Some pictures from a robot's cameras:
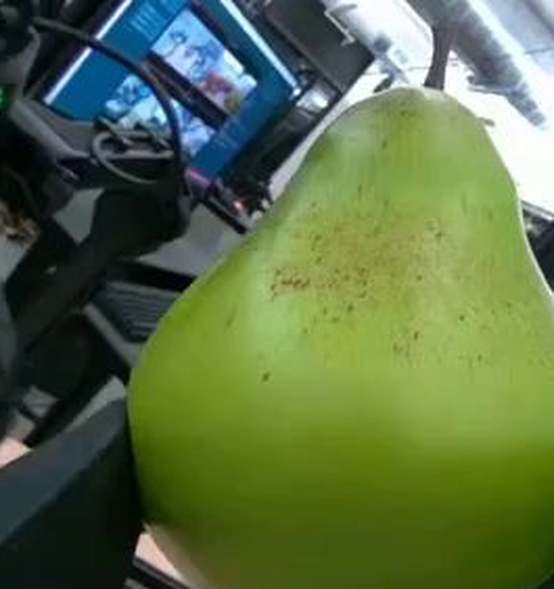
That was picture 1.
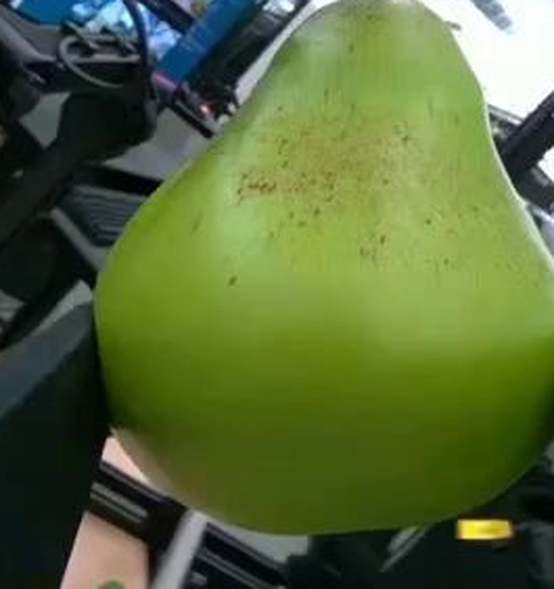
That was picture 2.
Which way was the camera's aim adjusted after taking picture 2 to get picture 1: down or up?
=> up
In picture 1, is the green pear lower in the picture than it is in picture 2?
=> yes
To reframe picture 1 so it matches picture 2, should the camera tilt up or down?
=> down
